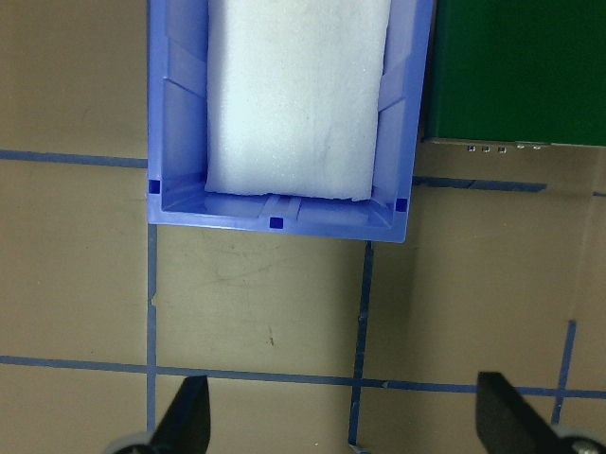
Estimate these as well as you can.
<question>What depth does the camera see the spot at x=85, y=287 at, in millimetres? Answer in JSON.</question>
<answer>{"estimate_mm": 490}</answer>
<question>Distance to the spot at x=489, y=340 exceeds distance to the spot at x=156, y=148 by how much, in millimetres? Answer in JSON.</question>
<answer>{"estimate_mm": 172}</answer>
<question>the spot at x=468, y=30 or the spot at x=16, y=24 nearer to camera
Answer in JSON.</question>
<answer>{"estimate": "spot at x=468, y=30"}</answer>
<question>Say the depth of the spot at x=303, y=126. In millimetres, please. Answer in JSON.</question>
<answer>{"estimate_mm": 429}</answer>
